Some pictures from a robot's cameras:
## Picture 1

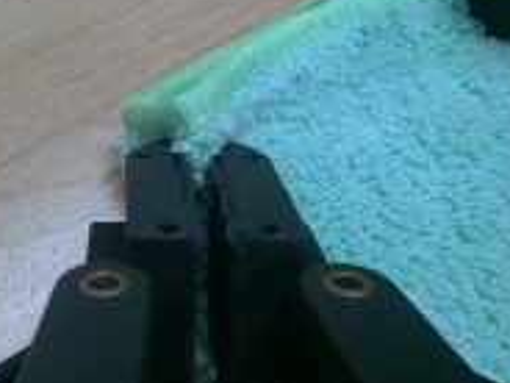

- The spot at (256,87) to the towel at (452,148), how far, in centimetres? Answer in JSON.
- {"result_cm": 4.0}
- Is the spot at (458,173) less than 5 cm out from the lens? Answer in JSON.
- {"result": false}
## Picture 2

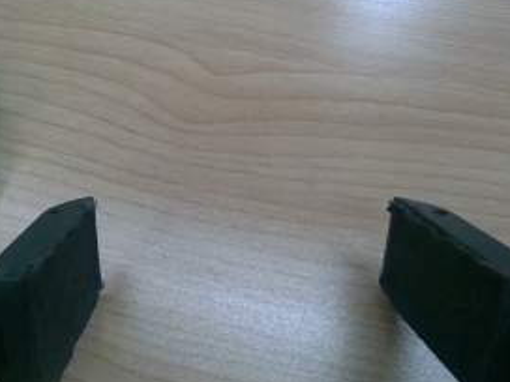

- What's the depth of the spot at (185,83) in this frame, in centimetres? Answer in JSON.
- {"result_cm": 14.7}
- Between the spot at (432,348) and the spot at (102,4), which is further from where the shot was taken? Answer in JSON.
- {"result": "spot at (102,4)"}
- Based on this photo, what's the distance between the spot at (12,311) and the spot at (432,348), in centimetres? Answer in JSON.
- {"result_cm": 7.4}
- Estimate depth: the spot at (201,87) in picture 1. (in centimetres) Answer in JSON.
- {"result_cm": 10.3}
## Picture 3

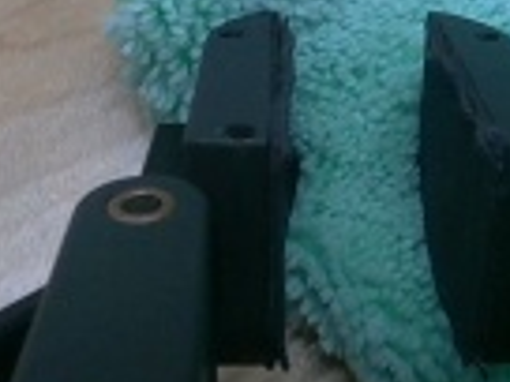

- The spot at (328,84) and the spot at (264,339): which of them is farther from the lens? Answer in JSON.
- {"result": "spot at (328,84)"}
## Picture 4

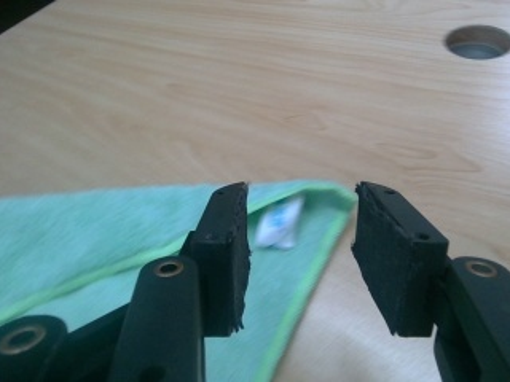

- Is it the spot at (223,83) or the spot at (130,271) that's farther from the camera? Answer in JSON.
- {"result": "spot at (223,83)"}
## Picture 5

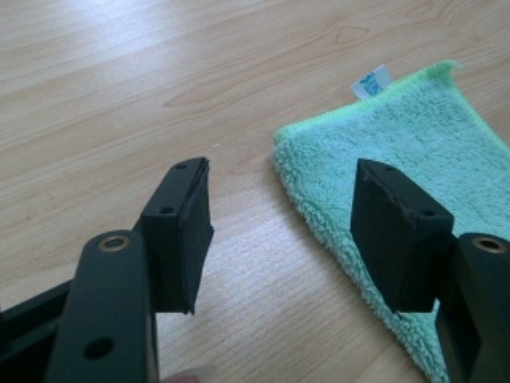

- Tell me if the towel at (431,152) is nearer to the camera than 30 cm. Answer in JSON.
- {"result": true}
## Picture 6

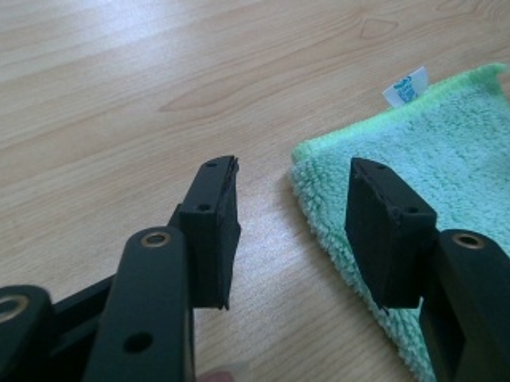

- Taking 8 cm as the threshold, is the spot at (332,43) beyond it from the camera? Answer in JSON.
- {"result": true}
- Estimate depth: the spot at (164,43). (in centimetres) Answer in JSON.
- {"result_cm": 18.3}
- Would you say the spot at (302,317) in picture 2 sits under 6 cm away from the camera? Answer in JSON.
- {"result": false}
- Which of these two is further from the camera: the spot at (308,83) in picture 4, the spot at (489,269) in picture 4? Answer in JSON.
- {"result": "spot at (308,83) in picture 4"}
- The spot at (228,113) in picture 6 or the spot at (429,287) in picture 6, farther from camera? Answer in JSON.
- {"result": "spot at (228,113) in picture 6"}
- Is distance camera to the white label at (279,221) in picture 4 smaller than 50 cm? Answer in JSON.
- {"result": true}
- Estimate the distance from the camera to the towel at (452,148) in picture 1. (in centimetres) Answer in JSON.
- {"result_cm": 12.2}
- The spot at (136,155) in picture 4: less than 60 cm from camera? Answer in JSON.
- {"result": true}
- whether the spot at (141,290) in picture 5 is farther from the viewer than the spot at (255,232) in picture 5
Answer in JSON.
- {"result": false}
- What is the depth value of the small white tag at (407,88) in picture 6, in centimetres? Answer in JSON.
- {"result_cm": 17.5}
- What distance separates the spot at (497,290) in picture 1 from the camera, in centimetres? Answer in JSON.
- {"result_cm": 10.9}
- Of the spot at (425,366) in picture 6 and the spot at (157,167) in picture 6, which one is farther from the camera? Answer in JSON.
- {"result": "spot at (157,167) in picture 6"}
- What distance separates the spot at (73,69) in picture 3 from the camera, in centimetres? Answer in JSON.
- {"result_cm": 11.8}
